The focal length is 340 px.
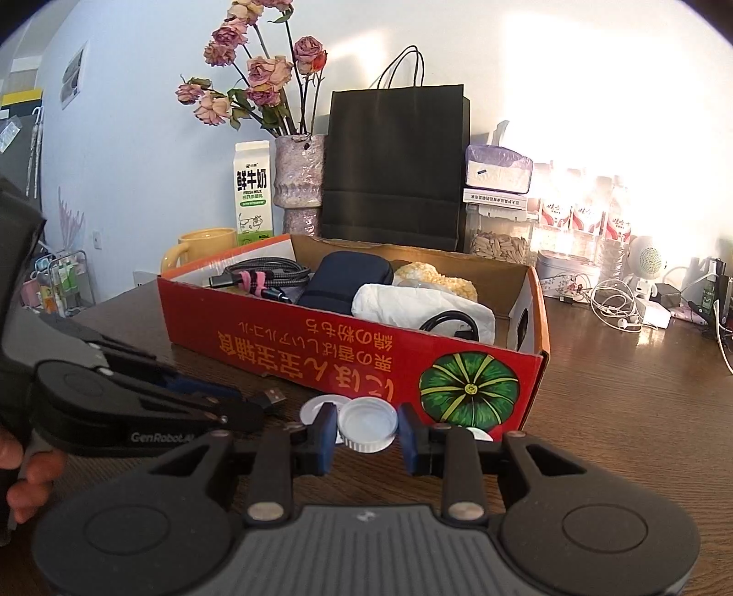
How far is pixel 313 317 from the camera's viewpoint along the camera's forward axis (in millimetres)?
213

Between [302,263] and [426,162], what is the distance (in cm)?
26.4

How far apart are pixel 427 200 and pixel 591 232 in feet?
0.991

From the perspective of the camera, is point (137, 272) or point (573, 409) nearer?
point (573, 409)

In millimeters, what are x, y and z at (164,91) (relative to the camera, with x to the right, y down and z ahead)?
(-675, -795, 765)

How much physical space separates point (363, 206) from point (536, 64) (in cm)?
45.7

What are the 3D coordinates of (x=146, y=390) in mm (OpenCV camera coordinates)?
(-93, 25, 120)

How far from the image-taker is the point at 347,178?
0.576m

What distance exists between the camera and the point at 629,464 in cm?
17.4

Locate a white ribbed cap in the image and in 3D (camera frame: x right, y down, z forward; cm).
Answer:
[367,423], at (0.0, 4.0, 14.2)

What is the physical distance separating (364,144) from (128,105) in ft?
3.619

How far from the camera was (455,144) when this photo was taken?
470 mm

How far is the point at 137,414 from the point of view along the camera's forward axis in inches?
3.93

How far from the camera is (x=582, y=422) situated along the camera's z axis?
220 millimetres

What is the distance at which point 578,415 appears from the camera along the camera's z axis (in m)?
0.230

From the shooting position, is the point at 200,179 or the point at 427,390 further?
the point at 200,179

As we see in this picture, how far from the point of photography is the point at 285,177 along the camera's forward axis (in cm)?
59.9

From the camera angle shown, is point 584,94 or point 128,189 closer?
point 584,94
